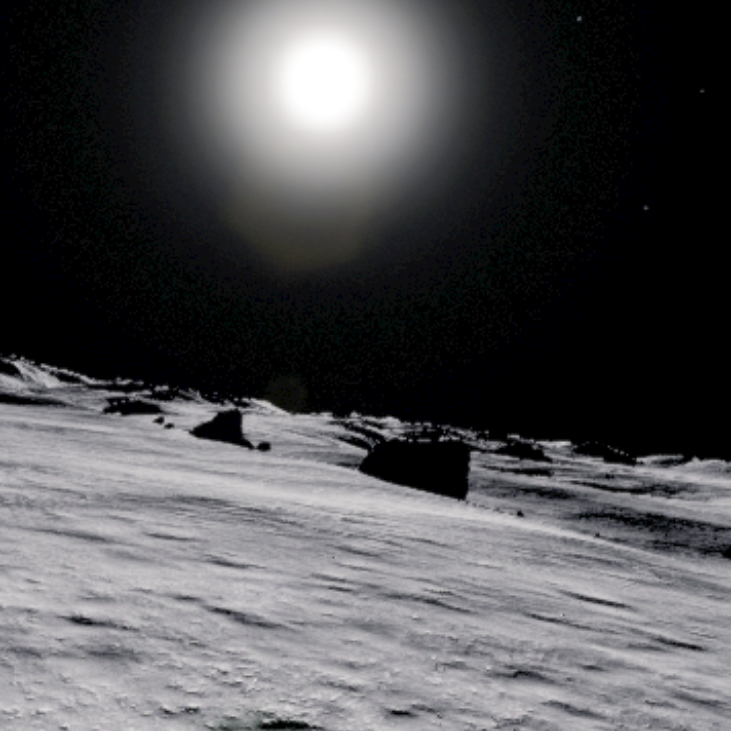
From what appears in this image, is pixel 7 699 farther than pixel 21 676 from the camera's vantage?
No

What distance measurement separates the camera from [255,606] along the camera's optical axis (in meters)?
9.22

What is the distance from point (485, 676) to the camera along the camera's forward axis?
794 centimetres

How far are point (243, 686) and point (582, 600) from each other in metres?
10.5

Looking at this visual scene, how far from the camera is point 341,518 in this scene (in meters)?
23.1

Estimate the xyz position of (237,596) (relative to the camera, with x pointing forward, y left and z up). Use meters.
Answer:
(9.60, 1.99, -3.62)

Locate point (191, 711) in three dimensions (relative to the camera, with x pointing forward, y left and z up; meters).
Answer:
(5.35, 1.55, -3.14)

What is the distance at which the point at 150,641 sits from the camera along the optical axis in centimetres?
699

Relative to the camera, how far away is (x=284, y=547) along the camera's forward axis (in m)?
14.8

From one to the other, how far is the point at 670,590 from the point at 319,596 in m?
13.3

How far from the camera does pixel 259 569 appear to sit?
11814 mm

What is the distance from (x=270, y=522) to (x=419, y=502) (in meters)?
24.5

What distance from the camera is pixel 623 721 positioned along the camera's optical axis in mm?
7205

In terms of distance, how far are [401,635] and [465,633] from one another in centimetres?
123

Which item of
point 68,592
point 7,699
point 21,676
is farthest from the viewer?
point 68,592

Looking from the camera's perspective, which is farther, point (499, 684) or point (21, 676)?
point (499, 684)

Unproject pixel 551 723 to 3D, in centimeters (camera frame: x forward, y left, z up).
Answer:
(673, -197, -383)

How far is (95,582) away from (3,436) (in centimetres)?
4870

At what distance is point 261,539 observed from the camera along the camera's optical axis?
50.6ft

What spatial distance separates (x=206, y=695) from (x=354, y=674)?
1997 mm

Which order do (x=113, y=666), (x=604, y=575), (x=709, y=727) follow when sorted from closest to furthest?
(x=113, y=666) → (x=709, y=727) → (x=604, y=575)

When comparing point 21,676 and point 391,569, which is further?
point 391,569

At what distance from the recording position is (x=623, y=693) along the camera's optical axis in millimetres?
8262
